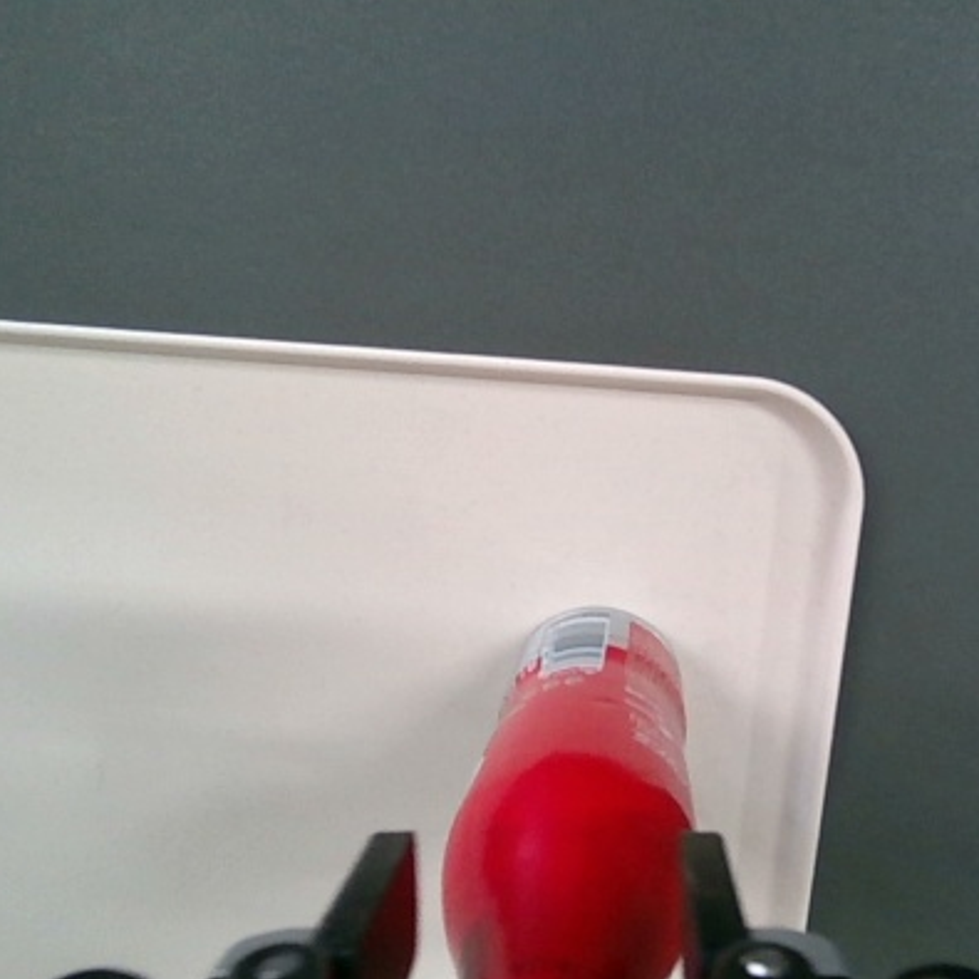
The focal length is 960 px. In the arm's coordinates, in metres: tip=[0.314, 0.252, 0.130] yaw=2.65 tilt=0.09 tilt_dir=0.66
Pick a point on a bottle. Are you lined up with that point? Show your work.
Bottle: pixel (563, 851)
Spot straight below the gripper: (533, 882)
Offset right in the image ≈ 0.005 m
Offset up in the image ≈ 0.007 m
Image right, in the arm's axes = (cos(yaw), sin(yaw)) = (cos(2.65), sin(2.65)) = (-0.882, 0.472)
Image up, in the arm's axes = (-sin(yaw), cos(yaw)) = (-0.472, -0.882)
Move = offset right × image right + offset up × image up = 0.005 × (-0.882, 0.472) + 0.007 × (-0.472, -0.882) = (-0.008, -0.004) m
New position = tip + move = (0.314, 0.252) + (-0.008, -0.004) = (0.306, 0.248) m
Distance to move = √((-0.008)² + (-0.004)²) = 0.009 m
Lined up (within 0.02 m)? 0.009 < 0.02, so yes
